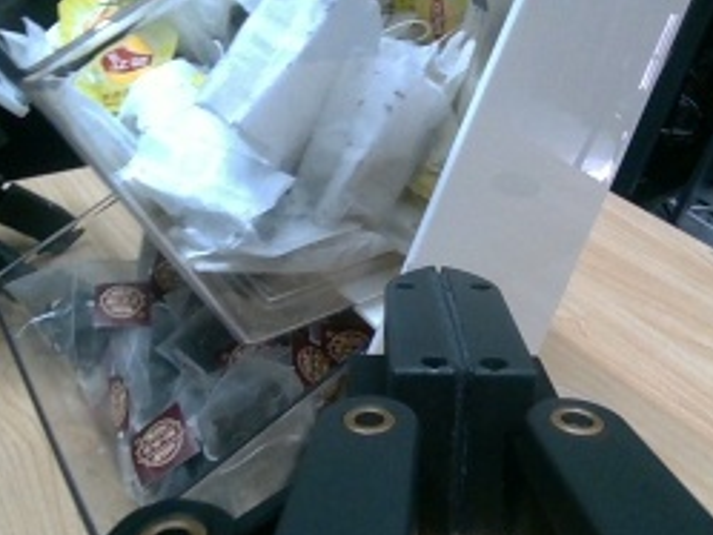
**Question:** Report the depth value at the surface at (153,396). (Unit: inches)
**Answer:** Around 8.7 in.

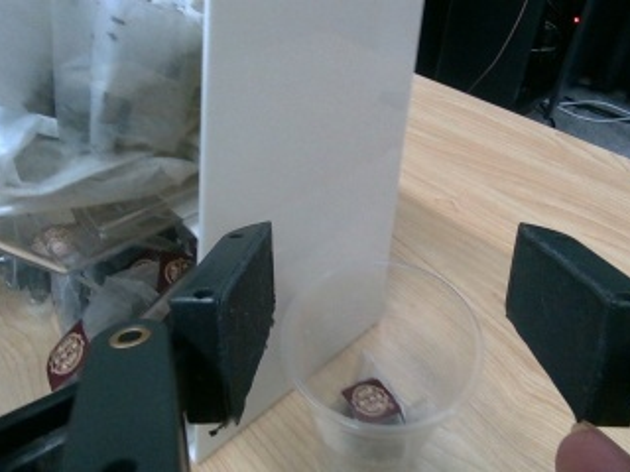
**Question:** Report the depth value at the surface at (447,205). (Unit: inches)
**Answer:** Around 13.6 in.

